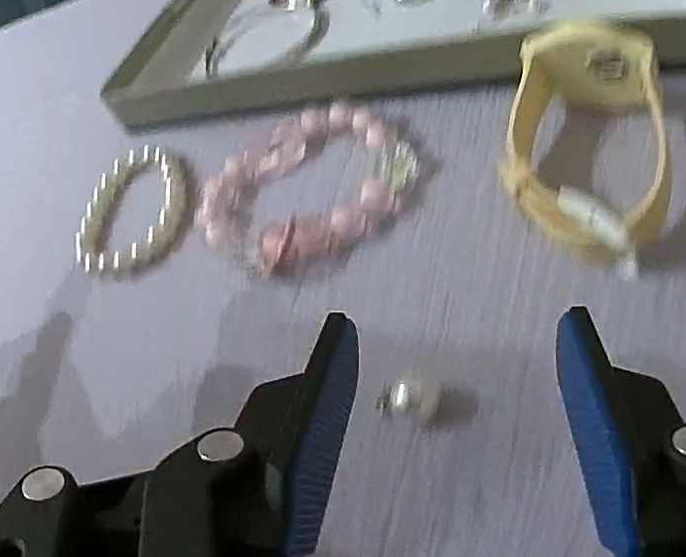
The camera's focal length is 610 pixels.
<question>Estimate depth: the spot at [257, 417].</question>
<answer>9.2cm</answer>
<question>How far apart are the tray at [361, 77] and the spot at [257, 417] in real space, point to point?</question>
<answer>18.0cm</answer>
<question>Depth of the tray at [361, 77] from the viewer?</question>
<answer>23.9cm</answer>
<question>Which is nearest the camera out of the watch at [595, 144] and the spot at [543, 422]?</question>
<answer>the spot at [543, 422]</answer>
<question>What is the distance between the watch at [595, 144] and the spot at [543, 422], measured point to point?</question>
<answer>10.0cm</answer>
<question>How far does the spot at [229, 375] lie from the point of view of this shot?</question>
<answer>20.1cm</answer>
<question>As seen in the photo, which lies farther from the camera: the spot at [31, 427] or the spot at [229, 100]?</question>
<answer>the spot at [229, 100]</answer>
